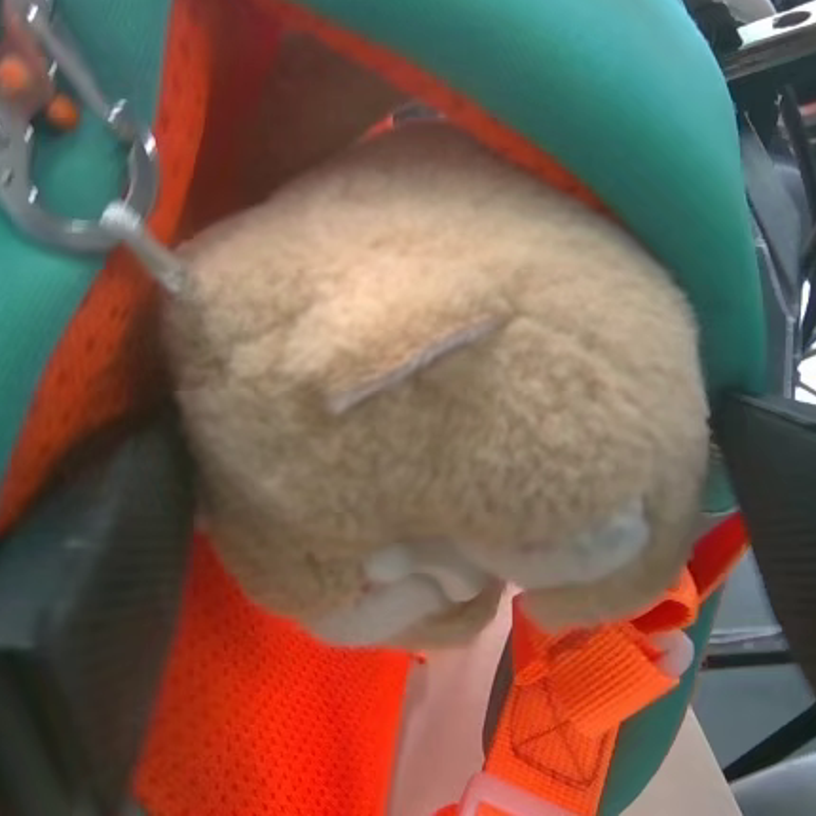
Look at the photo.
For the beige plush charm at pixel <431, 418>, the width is 0.05m.
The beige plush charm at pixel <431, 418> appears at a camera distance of 0.07m.
